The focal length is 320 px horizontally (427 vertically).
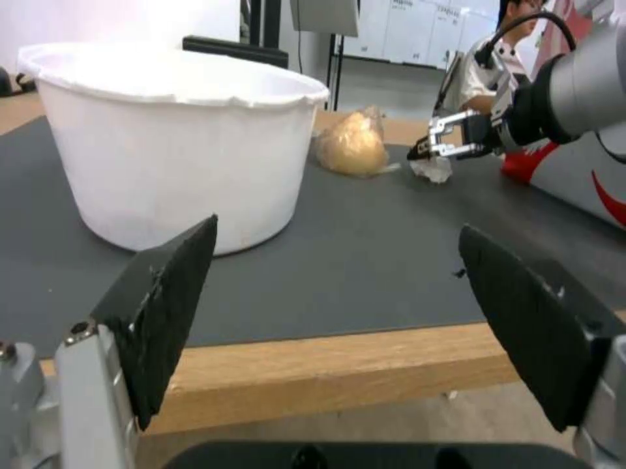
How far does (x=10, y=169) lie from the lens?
323 millimetres

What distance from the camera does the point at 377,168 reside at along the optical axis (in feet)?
1.449

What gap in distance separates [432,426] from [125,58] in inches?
49.23

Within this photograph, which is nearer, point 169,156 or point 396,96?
point 169,156

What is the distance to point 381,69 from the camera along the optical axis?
2.946 metres

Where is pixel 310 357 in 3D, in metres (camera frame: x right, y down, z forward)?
(-0.002, 0.060, 0.207)

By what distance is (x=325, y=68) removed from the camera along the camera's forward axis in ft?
9.127

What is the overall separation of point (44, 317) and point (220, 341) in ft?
0.355

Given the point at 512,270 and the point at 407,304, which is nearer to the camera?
the point at 512,270

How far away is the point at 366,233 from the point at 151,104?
0.735 feet

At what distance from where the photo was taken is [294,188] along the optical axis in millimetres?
293

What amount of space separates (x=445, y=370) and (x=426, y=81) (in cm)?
326.7

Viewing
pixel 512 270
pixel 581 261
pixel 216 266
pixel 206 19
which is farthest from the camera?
pixel 206 19

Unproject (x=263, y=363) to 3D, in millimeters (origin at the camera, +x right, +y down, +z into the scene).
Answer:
(-32, 60, 198)

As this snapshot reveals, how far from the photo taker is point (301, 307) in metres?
0.240

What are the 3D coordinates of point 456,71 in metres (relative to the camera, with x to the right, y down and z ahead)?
(0.964, -0.829, 2.124)

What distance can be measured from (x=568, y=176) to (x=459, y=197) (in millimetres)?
143

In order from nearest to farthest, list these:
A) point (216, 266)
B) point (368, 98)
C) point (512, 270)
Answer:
point (512, 270)
point (216, 266)
point (368, 98)

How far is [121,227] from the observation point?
9.43 inches

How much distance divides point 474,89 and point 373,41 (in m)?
1.083

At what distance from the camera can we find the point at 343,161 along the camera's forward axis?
0.418m

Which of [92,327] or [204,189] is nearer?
[92,327]

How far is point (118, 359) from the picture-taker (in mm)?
72
